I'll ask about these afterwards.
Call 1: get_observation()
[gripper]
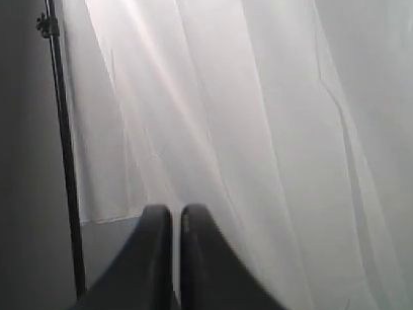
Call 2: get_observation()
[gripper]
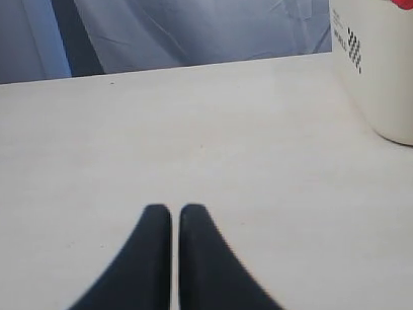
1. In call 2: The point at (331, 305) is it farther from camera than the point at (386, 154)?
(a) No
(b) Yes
(a)
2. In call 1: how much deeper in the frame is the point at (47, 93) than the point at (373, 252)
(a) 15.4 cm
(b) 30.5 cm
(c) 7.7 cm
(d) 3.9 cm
(b)
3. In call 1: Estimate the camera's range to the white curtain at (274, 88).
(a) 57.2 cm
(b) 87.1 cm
(b)
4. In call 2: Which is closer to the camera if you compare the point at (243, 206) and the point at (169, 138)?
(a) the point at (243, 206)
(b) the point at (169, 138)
(a)
